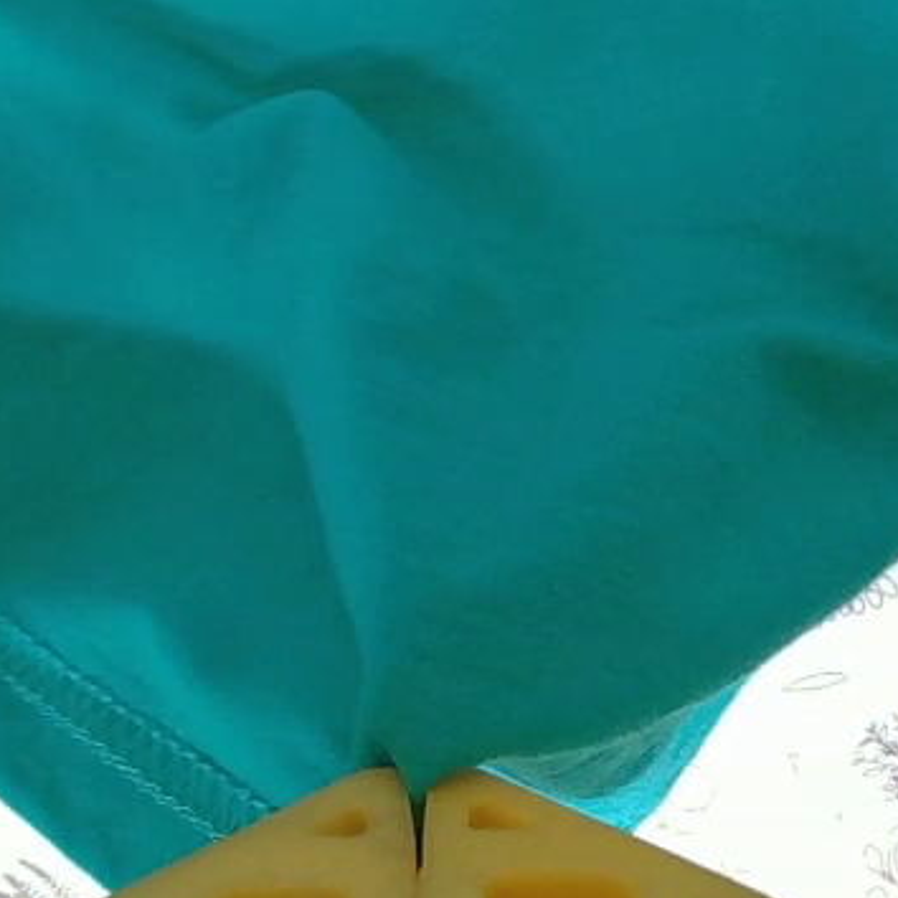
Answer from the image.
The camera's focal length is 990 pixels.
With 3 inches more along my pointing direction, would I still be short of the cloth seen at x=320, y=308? Yep.
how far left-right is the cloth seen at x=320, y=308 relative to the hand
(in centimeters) Roughly 1.5 centimeters to the left.
